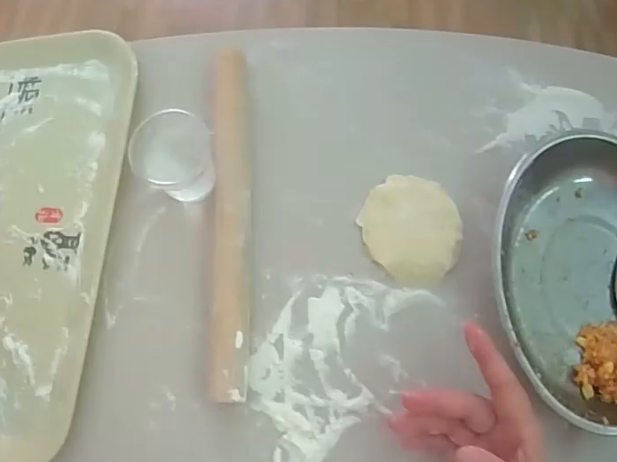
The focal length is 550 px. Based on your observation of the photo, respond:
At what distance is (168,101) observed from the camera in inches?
16.80

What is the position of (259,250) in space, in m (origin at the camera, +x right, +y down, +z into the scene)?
(-0.036, 0.015, 0.402)

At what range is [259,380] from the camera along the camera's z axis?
37.7 cm

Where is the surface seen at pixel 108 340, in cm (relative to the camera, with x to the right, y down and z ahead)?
(-15.0, 8.3, 38.6)

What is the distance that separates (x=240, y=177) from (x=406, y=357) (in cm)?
17.5

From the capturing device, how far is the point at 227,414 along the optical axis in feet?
1.23

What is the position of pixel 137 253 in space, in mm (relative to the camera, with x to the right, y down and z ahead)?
(-132, 17, 406)

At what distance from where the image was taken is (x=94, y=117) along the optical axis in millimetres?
443

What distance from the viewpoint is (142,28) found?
1.10 meters

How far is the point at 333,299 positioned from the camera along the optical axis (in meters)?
0.39

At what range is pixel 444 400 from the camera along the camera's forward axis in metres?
0.33

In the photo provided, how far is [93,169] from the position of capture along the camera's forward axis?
426 mm

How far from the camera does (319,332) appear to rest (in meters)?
0.39
